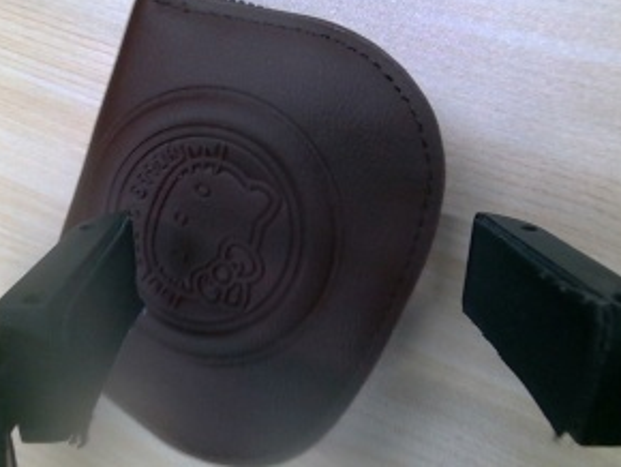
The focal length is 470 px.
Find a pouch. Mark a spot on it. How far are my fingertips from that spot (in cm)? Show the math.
Where the fingertips would meet: at (295, 236), depth ≈ 11.2 cm
Pouch: at (266, 219), depth ≈ 10.3 cm
Forward = object depth − fingertip depth = 10.3 − 11.2 = -0.9 cm
Right of the fingertips ≈ -0.7 cm
Down from the fingertips ≈ -0.4 cm
Total distance = √(forward² + right² + down²) = √((-0.9)² + (-0.7)² + (-0.4)²) = 1.2 cm
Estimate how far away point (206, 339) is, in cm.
11.0
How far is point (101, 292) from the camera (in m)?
0.078
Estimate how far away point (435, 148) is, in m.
0.094
